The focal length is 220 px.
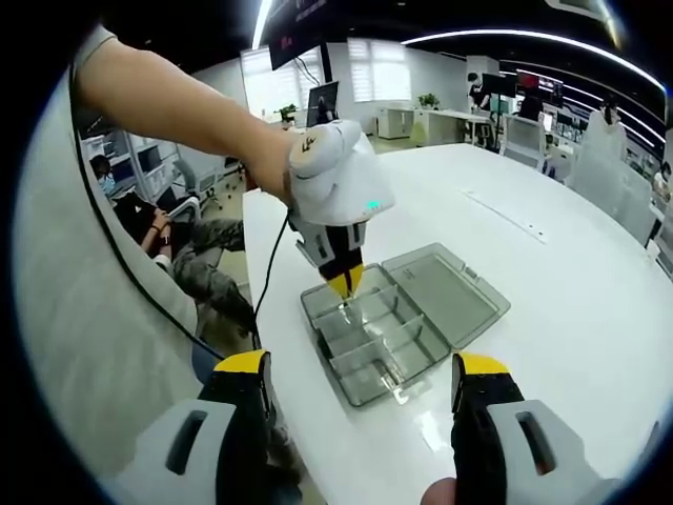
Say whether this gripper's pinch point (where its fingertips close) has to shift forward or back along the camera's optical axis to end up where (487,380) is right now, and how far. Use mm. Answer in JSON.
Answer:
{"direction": "back", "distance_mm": 57}

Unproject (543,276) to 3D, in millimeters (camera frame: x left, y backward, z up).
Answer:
(-350, -299, -37)

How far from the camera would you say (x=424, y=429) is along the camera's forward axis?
17.3 centimetres

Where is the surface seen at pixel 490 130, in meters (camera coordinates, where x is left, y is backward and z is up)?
(-2.588, -3.125, 2.374)

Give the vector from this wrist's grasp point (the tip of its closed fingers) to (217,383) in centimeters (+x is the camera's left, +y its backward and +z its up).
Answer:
(6.8, 5.9, 0.2)

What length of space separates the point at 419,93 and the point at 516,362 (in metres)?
5.756

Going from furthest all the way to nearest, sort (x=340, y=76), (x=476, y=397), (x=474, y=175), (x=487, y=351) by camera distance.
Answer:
(x=340, y=76) > (x=474, y=175) > (x=487, y=351) > (x=476, y=397)

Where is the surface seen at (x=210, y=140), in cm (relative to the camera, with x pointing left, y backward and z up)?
(14.3, -16.5, 11.6)

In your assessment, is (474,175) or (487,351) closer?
(487,351)

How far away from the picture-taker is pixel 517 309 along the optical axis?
10.35 inches

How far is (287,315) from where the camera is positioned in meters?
0.313

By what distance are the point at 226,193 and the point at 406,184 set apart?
136.31 inches

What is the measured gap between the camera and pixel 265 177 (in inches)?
7.14

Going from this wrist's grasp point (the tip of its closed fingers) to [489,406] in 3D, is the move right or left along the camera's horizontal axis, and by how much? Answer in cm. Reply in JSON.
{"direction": "right", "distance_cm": 3.7}

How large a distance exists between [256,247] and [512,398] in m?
0.492

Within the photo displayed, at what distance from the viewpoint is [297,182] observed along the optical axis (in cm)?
13.3

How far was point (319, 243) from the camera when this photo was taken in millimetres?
221

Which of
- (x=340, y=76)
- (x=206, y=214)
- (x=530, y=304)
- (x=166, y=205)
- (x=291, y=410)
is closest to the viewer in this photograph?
(x=291, y=410)

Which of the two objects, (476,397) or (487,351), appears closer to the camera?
(476,397)

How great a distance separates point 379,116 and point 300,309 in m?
5.004

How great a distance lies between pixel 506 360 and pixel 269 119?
325.8 cm

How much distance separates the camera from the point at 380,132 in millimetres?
4359

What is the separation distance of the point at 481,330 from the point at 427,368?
0.291 feet

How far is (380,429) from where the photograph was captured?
18.1 cm

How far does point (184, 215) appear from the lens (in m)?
1.048

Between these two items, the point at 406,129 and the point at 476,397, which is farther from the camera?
the point at 406,129

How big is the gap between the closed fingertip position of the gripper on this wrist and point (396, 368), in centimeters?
13.7
